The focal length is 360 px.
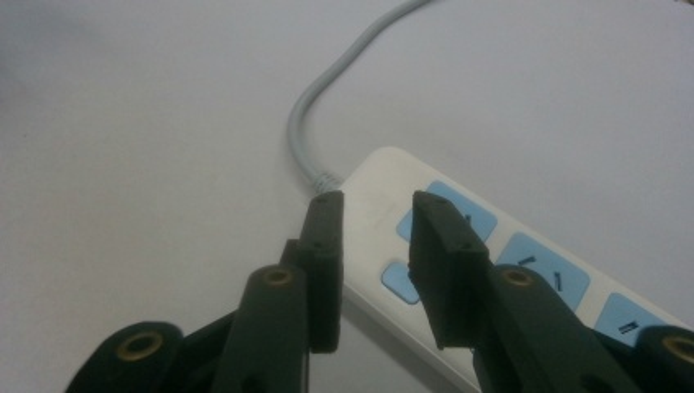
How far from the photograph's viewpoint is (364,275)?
14.9cm

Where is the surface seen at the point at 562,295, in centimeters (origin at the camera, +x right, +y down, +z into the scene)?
(8.6, 4.0, 14.2)

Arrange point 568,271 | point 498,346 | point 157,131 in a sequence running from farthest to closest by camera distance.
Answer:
point 157,131 → point 568,271 → point 498,346

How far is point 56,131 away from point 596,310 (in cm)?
31.3

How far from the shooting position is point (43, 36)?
272 millimetres

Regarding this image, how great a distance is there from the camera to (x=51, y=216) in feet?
0.658

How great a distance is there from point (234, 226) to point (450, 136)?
0.137 meters

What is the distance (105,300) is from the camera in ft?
0.583

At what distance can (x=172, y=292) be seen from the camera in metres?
0.179

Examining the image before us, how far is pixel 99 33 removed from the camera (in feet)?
0.892

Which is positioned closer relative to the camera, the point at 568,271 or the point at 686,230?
the point at 568,271

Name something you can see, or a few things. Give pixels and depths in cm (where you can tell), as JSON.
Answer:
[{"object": "cable", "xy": [297, 121]}, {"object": "power strip", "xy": [540, 238], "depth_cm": 15.4}]

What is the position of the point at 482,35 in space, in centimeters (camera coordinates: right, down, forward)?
(9.8, -11.7, 25.7)

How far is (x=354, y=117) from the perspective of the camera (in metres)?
0.226

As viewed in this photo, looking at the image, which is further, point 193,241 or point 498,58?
point 498,58

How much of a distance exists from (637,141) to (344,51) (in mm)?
194

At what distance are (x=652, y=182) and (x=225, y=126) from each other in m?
0.253

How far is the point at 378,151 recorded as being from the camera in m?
0.179
